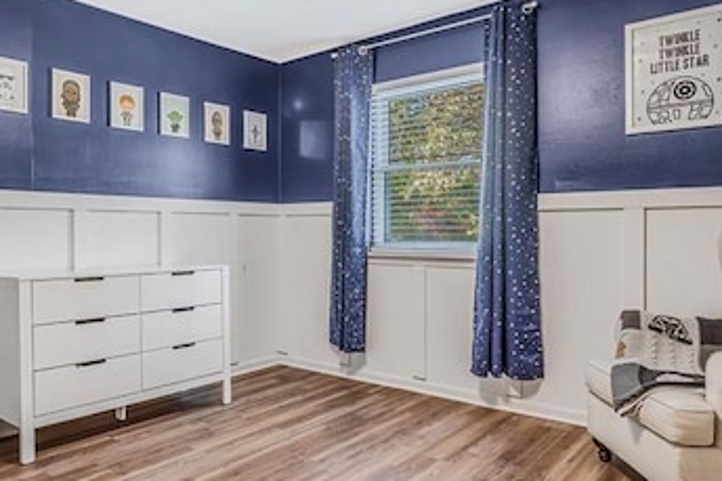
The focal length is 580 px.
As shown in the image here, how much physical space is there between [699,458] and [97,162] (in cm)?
313

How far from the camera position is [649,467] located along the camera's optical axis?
231cm

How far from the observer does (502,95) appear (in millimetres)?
3449

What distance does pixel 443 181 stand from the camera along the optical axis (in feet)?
12.7

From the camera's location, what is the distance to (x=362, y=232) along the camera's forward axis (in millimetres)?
4001

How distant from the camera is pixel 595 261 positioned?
331cm

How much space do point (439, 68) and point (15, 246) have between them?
274 centimetres

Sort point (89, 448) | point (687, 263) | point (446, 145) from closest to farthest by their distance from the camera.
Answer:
point (89, 448)
point (687, 263)
point (446, 145)

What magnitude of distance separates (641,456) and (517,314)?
43.5 inches

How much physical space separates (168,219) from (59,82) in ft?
3.45

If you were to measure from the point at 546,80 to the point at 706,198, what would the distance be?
999mm

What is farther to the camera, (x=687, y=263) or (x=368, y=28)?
(x=368, y=28)

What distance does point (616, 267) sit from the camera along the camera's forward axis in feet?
10.7

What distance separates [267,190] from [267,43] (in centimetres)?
108

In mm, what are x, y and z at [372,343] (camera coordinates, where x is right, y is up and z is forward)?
(50, -717, 4053)

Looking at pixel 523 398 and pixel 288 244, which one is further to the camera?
pixel 288 244

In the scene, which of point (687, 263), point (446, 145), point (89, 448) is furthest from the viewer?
point (446, 145)

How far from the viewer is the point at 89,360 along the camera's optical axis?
8.72ft

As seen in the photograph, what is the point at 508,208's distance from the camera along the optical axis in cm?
339

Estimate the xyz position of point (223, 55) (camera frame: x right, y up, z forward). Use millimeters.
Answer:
(-1010, 1325, 4080)

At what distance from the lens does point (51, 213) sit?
2.96 meters

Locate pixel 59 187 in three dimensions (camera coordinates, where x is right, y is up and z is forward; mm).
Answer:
(-1698, 295, 3025)

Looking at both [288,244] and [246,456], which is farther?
[288,244]
